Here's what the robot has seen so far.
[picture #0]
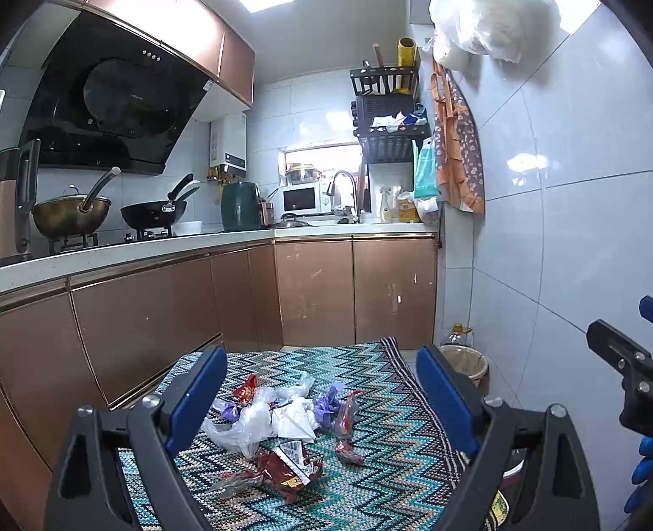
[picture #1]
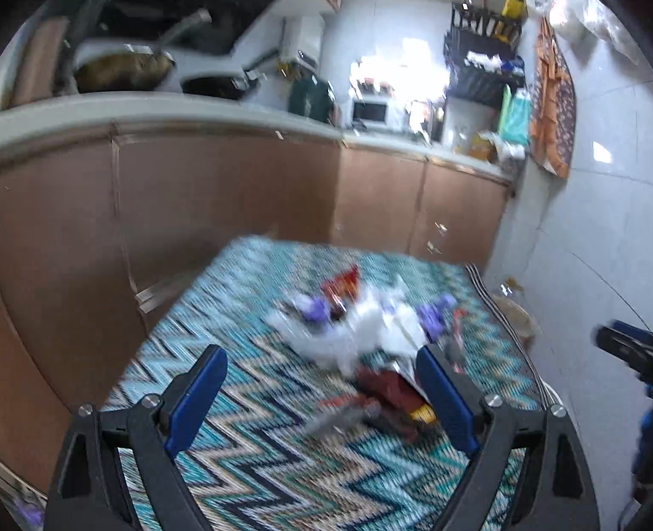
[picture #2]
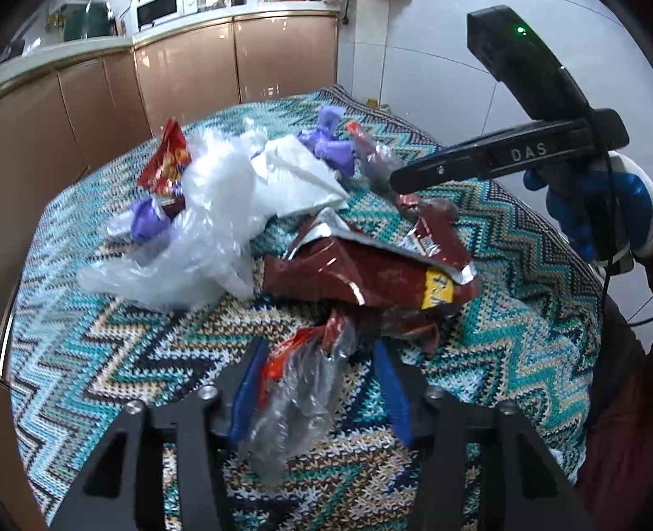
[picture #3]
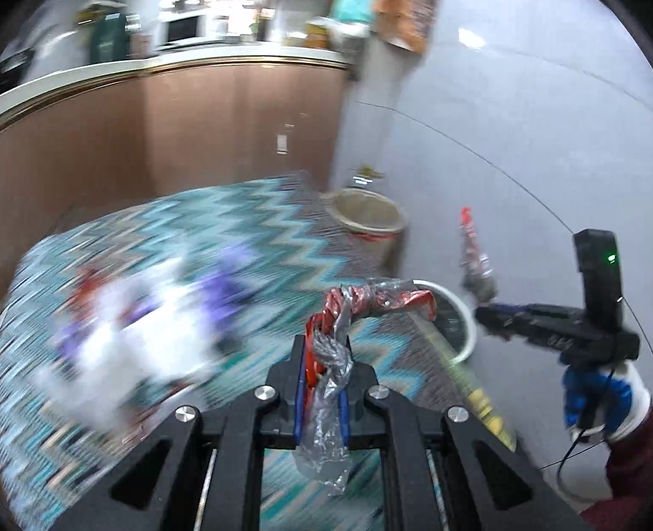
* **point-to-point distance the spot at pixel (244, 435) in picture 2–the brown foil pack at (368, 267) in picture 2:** 89mm
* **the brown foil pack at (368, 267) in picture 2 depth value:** 122mm
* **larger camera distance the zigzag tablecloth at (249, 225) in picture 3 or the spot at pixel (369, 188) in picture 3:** the spot at pixel (369, 188) in picture 3
